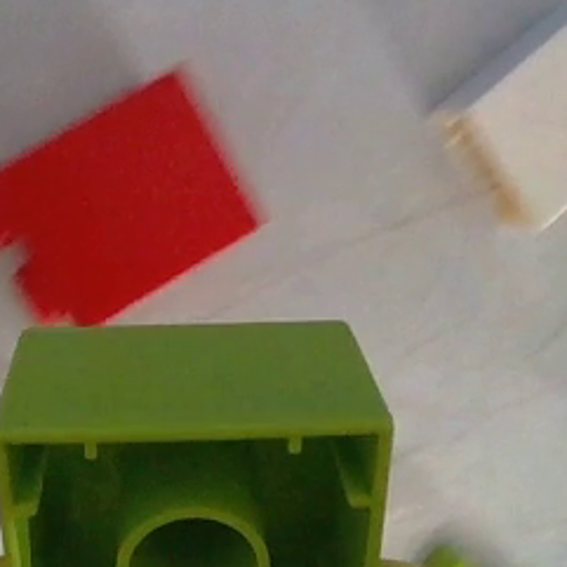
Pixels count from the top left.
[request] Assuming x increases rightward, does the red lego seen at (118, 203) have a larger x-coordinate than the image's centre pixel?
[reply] no
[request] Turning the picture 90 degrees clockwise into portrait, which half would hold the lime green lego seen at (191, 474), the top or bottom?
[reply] top
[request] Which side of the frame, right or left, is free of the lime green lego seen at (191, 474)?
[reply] right
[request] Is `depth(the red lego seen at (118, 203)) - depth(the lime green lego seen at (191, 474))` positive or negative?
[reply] positive
